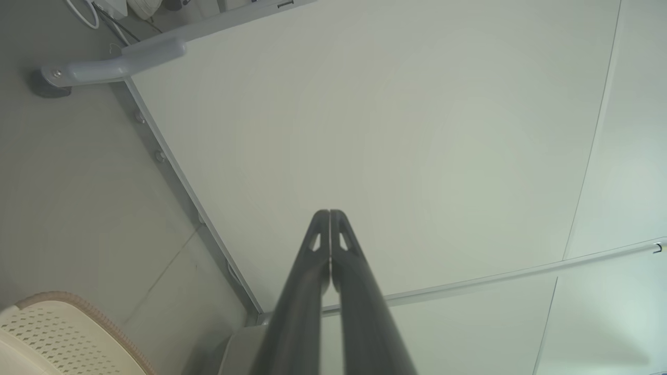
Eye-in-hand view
### Using depth, how far is the surface at <184, 257> from the surface at <414, 52>? Round it. Reply in plain English.
Straight-line distance, the surface at <184, 257> to the surface at <414, 52>: 0.86 meters.

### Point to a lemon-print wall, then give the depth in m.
I can't answer that: there isn't a lemon-print wall in the photo.

### Where in the image do you see the basket, and how far from the camera (in m)?
<57, 338>, 0.35 meters

